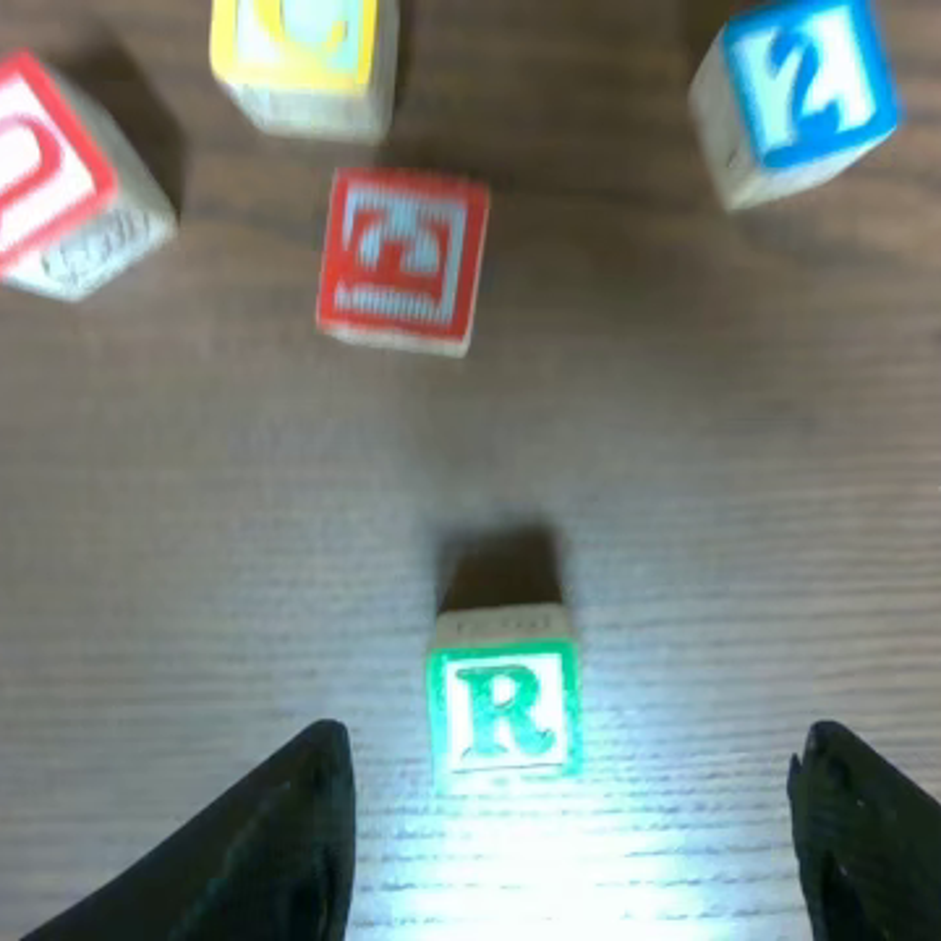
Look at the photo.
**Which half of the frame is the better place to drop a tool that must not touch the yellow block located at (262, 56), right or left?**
right

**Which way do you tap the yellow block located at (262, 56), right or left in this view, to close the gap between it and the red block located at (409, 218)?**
right

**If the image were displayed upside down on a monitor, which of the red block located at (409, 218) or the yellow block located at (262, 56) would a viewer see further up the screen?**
the red block

